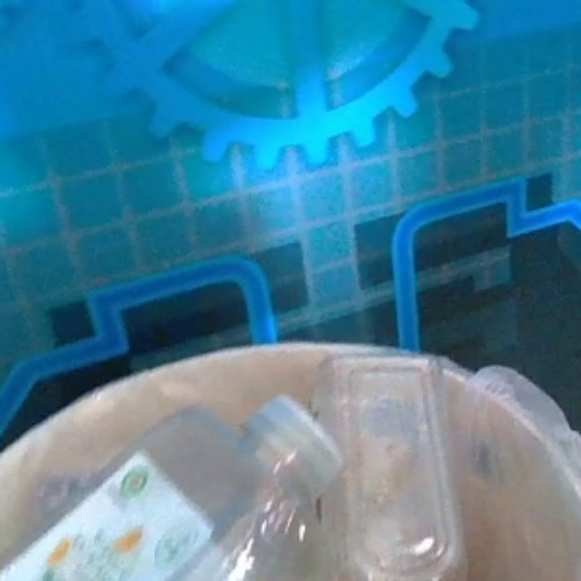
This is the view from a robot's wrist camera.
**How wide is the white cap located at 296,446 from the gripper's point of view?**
2.4 cm

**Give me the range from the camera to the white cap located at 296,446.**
27.9 cm

